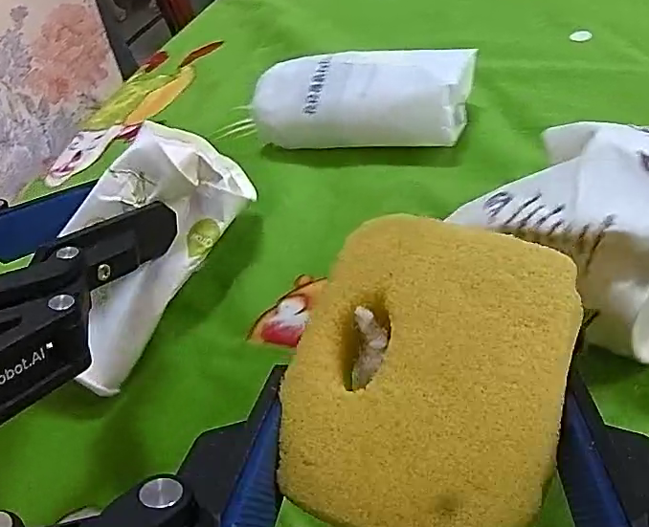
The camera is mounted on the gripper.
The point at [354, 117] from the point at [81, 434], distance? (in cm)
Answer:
15.8
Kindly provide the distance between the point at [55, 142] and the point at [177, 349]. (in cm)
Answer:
55.7
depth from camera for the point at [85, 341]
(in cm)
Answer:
13.9
